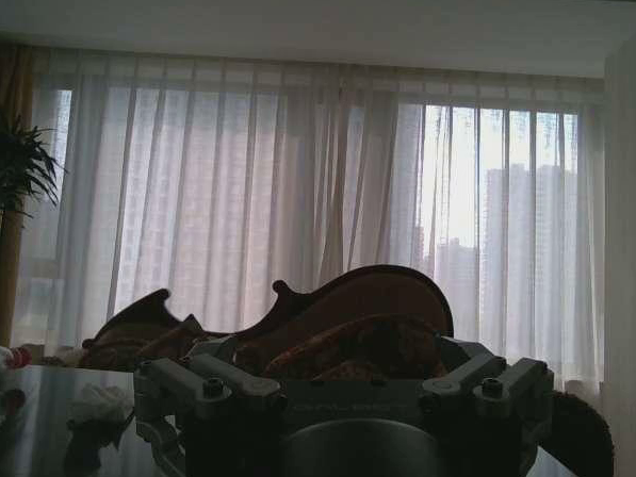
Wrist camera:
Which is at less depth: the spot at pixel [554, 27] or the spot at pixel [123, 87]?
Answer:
spot at pixel [554, 27]
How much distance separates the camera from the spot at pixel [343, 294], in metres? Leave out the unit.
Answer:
1.89
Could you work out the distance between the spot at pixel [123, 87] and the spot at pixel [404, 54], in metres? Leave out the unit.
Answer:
1.75
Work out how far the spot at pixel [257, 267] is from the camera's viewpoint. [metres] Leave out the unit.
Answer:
2.53
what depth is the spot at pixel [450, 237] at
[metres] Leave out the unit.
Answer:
2.56
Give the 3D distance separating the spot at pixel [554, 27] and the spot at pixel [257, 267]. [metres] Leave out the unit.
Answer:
1.97
